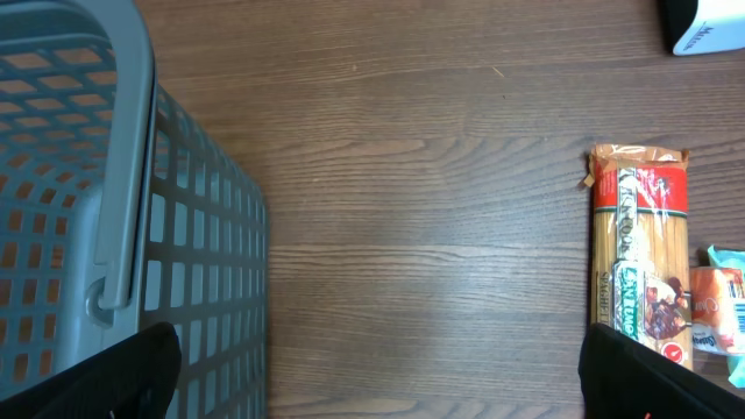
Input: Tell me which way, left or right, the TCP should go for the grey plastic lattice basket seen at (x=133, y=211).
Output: From what I can see, left.
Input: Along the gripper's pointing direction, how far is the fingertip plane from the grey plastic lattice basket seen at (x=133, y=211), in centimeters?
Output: About 7.2 centimeters, forward only.
